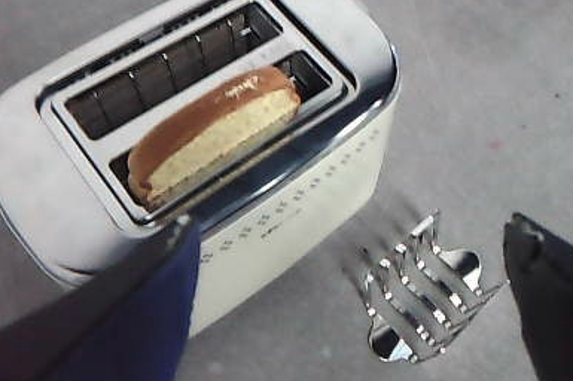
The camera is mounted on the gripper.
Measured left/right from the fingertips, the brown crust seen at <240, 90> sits 6.2 cm left.
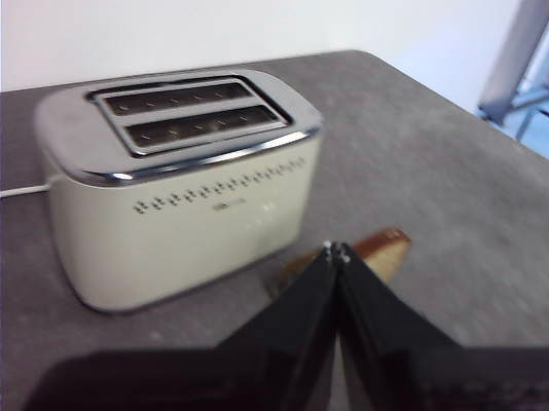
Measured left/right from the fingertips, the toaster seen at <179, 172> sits 12.7 cm left.
